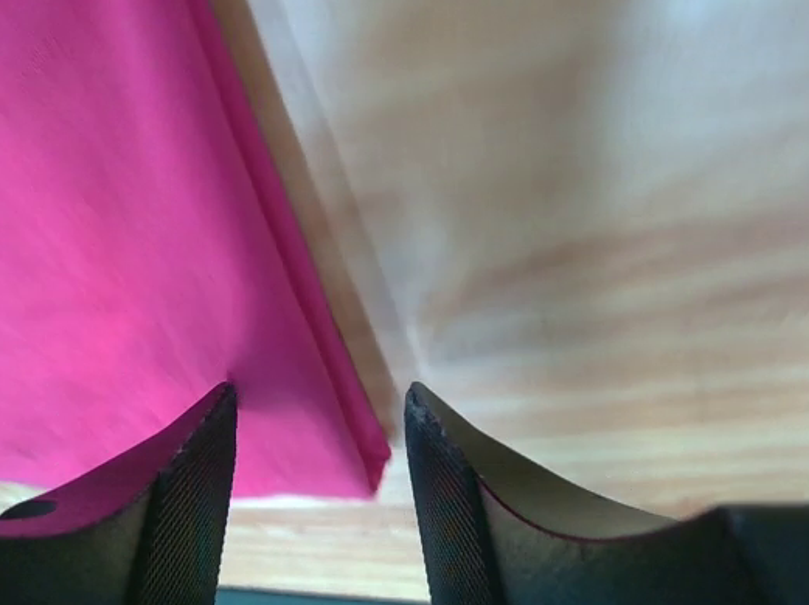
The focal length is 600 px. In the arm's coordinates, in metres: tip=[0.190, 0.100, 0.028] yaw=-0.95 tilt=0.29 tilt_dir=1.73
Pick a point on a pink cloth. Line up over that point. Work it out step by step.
Pink cloth: pixel (72, 250)
Going straight down, the gripper lands at: (324, 387)
Gap right in the image ≈ -0.064 m
Gap up in the image ≈ 0.029 m
Image right, in the arm's axes = (cos(yaw), sin(yaw)) = (cos(-0.95), sin(-0.95)) = (0.582, -0.813)
Image up, in the arm's axes = (-sin(yaw), cos(yaw)) = (0.813, 0.582)
Move = gap right × image right + gap up × image up = -0.064 × (0.582, -0.813) + 0.029 × (0.813, 0.582) = (-0.014, 0.069) m
Target = tip + move = (0.190, 0.100) + (-0.014, 0.069) = (0.176, 0.169) m
Length of the move = √((-0.014)² + 0.069²) = 0.070 m
Lined up before moving (within 0.02 m)? 0.070 ≥ 0.02, so no
